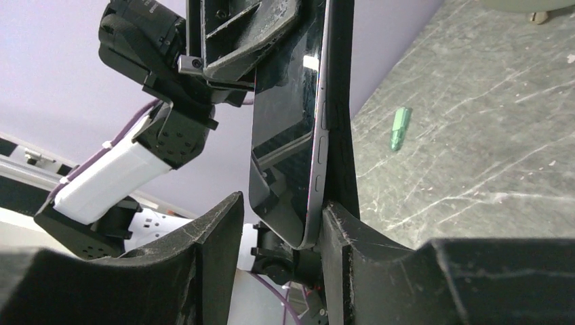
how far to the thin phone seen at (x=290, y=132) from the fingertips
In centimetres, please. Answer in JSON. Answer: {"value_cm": 3.5}
